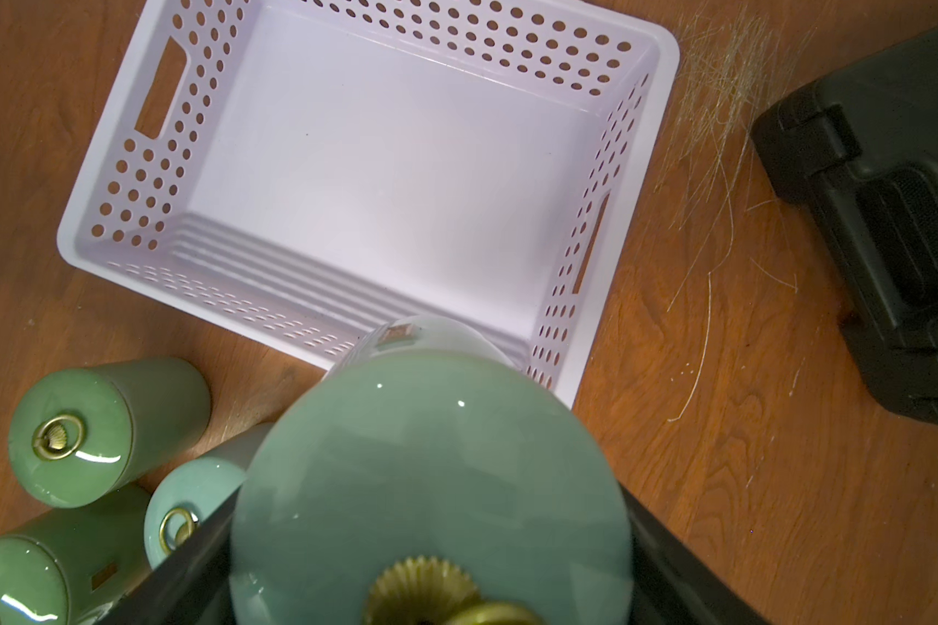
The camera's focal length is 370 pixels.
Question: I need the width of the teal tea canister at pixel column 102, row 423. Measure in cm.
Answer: 7.5 centimetres.

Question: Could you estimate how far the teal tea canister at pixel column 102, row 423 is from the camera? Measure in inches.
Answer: 8.9 inches.

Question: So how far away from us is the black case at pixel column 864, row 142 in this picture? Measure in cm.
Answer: 22.8 centimetres.

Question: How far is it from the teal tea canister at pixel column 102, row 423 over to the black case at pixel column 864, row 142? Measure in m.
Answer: 0.498 metres.

